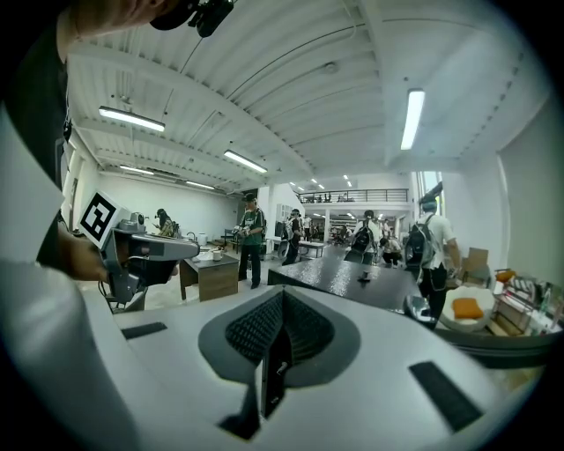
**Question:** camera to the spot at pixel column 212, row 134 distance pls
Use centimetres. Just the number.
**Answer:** 211

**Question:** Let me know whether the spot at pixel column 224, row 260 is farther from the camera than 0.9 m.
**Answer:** yes

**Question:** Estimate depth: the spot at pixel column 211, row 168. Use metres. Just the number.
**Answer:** 3.67

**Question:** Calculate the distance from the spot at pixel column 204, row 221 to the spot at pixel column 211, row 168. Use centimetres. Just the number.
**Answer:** 247

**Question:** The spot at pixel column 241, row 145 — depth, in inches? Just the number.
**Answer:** 101

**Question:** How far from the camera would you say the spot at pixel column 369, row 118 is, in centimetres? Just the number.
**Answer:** 142

